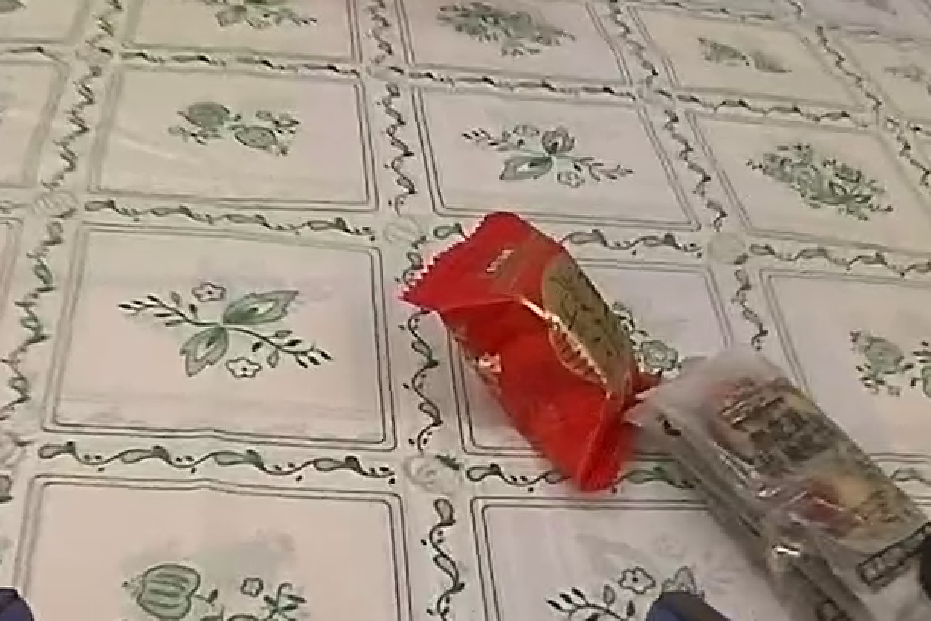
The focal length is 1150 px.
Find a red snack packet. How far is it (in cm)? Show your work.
Pixel: (512, 298)
Edges: (457, 244), (628, 437)
Size in pixels = √((628 - 457)² + (437 - 244)²) = 258 px
Actual size ≈ 6.1 cm
Distance from the camera = focal length × actual size / size in pixels = 1150 × 6.1 / 258 = 27.2 cm
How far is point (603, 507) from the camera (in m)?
0.260
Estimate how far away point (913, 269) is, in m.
0.341
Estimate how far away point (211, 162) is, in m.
0.334
